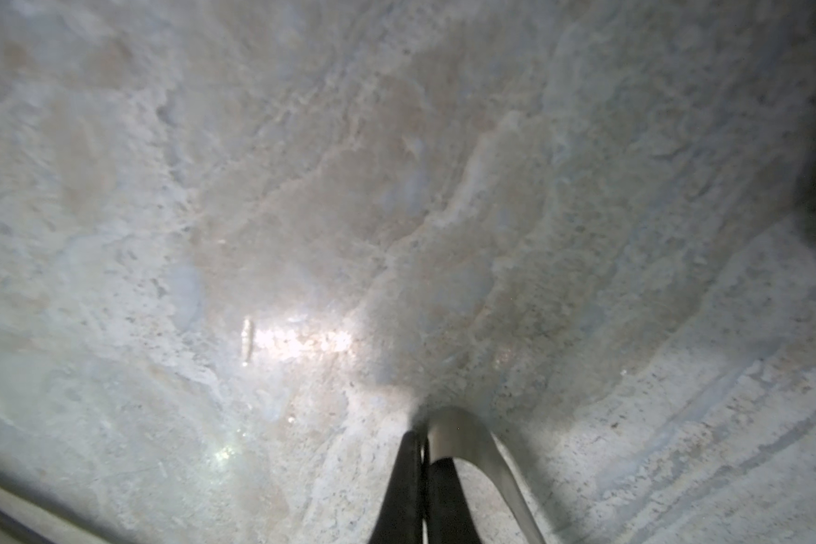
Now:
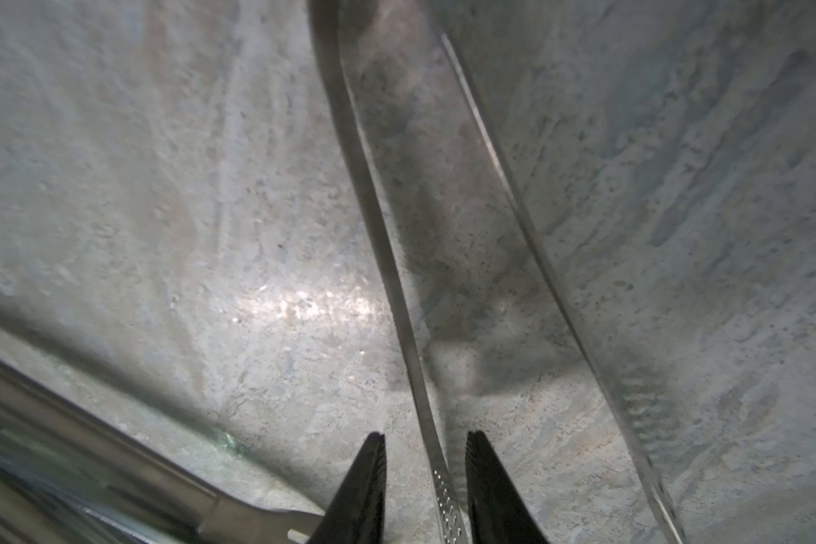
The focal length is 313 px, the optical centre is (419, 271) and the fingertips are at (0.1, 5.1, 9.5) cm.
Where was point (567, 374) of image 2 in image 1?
out of view
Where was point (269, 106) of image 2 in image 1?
[359, 457]
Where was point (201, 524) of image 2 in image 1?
out of view
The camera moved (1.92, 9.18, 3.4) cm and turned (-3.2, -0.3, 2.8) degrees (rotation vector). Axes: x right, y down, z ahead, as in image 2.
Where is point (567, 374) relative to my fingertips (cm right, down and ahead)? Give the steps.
Match in image 1: out of view, so can't triangulate
Depth ≈ 10.6 cm
Right of the camera ≈ 5.0 cm
Down from the camera ≈ 3.3 cm
From the fingertips = (right, down, depth) − fingertips = (5.0, 3.3, 10.6) − (0.1, 5.1, 9.5) = (4.9, -1.8, 1.1) cm
Would closing now pinch that exact spot? no
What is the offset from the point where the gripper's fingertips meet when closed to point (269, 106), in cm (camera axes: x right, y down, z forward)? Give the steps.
Match in image 1: (359, 457)
Lens distortion: small
Corrected for the turn = (359, 457) rotated by (3.2, 0.3, -2.8) degrees = (371, 436)
Parallax in y = 436 − 106 = 330 px
Pixels from centre = 436 − 271 = 165 px
Depth = (focal length × move down − pixels from centre × move ahead) / parallax = (313 × 9.18 − 165 × 3.4) / 330 = (2873.34 − 561) / 330 = 2312.34 / 330 = 7.0 cm
Right of the camera ≈ -3.4 cm
Down from the camera ≈ -3.5 cm
From the fingertips = (right, down, depth) − fingertips = (-3.4, -3.5, 7.0) − (0.1, 5.1, 9.5) = (-3.5, -8.6, -2.5) cm
Would closing now pinch that exact spot? no
